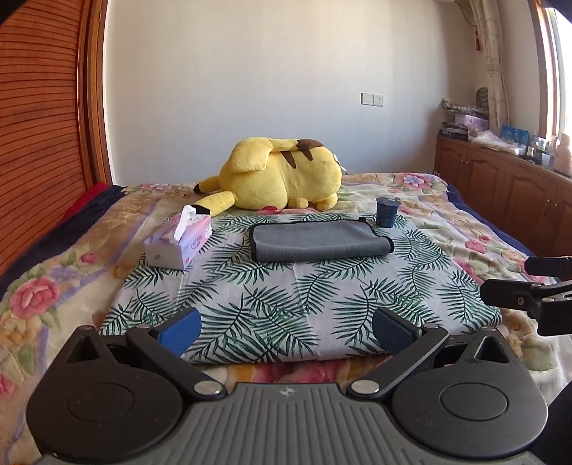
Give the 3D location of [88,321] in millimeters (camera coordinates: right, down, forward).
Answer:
(-326, 119, 329)

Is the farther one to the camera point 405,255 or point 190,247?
point 405,255

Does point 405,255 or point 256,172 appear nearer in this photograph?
point 405,255

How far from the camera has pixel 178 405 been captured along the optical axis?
5.0 centimetres

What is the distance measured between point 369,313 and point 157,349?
12.82 inches

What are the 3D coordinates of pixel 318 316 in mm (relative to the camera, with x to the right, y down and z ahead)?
(41, 93, 355)

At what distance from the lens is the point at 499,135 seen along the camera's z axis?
1.199 meters

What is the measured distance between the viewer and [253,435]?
0.044 m

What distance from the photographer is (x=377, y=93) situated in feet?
4.831

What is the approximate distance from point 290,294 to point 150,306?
0.709 ft

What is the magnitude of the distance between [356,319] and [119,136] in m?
1.871

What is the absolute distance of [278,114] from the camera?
4.962 feet

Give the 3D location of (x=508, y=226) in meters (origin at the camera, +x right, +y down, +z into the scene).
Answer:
(1.172, -0.114, 1.063)

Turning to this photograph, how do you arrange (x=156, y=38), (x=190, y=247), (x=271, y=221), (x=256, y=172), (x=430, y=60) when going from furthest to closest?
(x=430, y=60)
(x=156, y=38)
(x=256, y=172)
(x=271, y=221)
(x=190, y=247)

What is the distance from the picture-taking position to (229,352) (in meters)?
0.290

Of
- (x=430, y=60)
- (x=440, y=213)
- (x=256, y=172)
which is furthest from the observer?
(x=430, y=60)

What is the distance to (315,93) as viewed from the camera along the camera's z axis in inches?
57.57

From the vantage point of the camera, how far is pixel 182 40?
118.8 centimetres

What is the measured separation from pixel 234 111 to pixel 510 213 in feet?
5.591

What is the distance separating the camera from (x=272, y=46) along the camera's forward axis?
4.218ft

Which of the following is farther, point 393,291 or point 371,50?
point 371,50

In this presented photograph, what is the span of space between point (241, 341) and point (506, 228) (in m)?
1.471

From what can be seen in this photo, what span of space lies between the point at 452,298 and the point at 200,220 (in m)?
0.496
